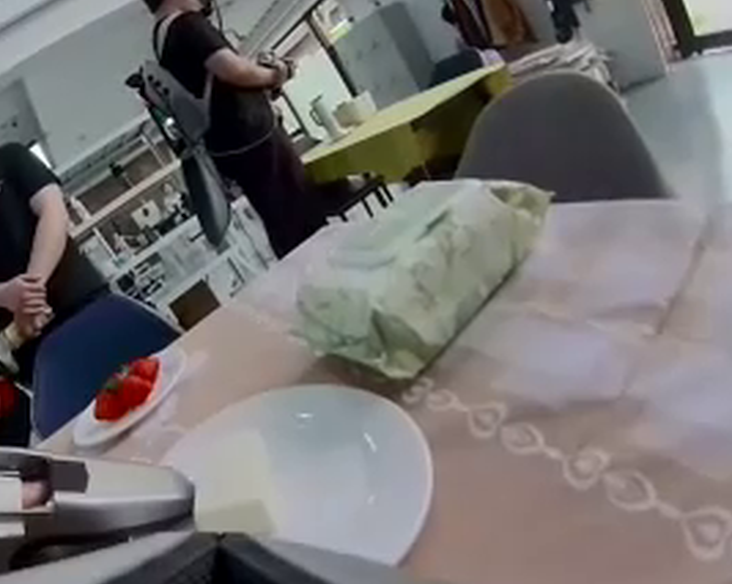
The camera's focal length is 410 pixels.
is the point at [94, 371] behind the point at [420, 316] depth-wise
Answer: Yes.
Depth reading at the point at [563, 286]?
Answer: Approximately 25.3 cm.
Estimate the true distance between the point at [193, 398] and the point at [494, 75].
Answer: Approximately 171.7 cm.
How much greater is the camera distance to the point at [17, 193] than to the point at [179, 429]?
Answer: Approximately 58.2 cm.
